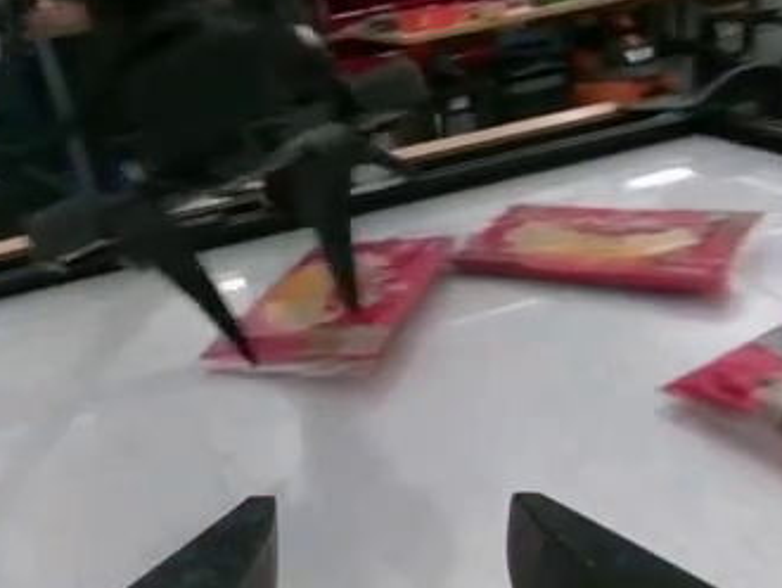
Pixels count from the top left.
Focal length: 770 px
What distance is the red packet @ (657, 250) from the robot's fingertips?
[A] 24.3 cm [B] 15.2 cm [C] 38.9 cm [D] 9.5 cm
C

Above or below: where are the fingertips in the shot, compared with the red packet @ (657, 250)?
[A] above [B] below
B

